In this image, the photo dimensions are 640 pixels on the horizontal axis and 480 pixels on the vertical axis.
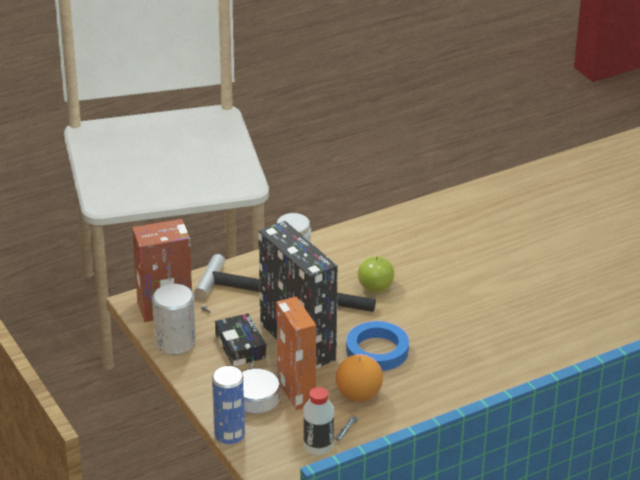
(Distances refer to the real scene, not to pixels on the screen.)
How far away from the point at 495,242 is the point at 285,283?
542mm

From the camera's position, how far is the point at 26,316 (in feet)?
15.265

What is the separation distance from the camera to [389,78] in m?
5.602

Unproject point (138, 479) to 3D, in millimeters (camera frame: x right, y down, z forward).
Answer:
(-412, 543, 4175)

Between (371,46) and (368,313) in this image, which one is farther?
(371,46)

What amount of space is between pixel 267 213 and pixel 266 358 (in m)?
1.745

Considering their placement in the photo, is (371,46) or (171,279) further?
(371,46)

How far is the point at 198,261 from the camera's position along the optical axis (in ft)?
15.894

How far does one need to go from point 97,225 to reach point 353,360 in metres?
1.219

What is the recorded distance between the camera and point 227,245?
4.835 m

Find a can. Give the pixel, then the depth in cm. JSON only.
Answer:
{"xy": [174, 319], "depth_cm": 325.6}

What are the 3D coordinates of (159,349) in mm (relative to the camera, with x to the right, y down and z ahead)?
(-289, 197, 3311)

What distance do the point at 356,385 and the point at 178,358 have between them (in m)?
0.348

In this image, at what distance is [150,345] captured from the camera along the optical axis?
3.330m

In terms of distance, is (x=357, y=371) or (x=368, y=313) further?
(x=368, y=313)

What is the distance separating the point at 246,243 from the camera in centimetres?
491.0

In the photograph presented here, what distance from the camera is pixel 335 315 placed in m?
3.236

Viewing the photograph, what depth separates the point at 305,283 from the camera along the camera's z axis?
3171 millimetres
